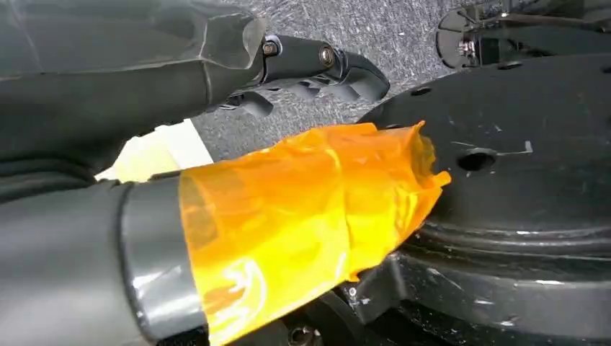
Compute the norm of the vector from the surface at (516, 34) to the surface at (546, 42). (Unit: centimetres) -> 6.4
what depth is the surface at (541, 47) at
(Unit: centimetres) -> 30.7
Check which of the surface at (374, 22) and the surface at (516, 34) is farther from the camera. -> surface at (374, 22)
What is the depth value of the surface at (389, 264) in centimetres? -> 7.7
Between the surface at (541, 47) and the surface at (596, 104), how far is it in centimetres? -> 29.6
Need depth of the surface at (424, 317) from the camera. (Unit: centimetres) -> 9.1
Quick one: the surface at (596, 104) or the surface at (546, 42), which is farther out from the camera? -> surface at (546, 42)
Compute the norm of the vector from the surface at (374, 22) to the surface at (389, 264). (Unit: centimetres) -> 63.9
